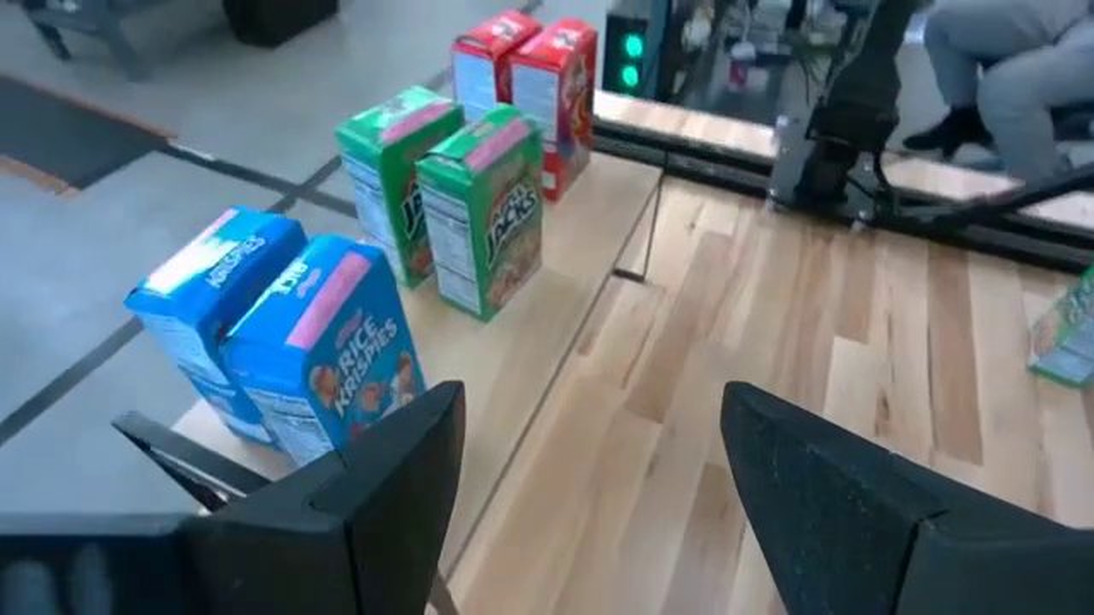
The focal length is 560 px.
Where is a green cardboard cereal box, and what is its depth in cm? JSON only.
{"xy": [481, 168], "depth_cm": 30.8}
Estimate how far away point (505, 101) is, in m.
0.43
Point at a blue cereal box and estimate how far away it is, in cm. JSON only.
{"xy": [320, 357], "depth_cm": 22.8}
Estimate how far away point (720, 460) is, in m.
0.48
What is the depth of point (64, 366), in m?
1.59
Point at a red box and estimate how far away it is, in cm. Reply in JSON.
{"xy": [556, 57], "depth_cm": 39.7}
